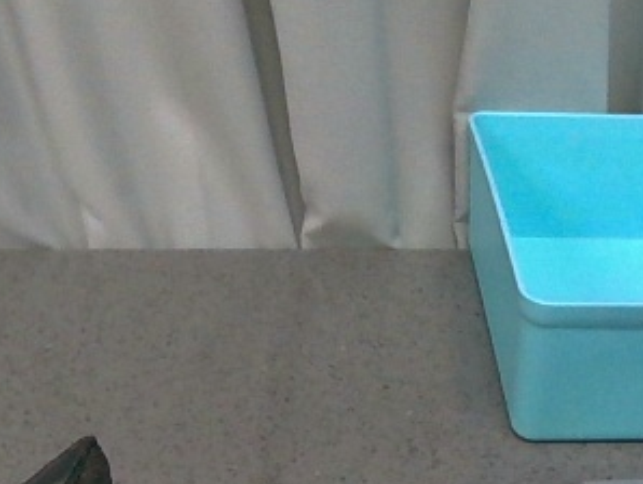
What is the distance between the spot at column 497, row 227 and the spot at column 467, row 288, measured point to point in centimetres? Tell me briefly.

~12.3 centimeters

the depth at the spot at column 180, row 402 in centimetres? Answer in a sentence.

The camera is 50.6 centimeters from the spot at column 180, row 402.

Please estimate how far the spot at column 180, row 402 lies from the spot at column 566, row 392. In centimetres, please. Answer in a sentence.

They're about 22.1 centimeters apart.

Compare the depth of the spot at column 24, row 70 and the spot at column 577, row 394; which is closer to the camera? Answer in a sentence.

The closer one is the spot at column 577, row 394.

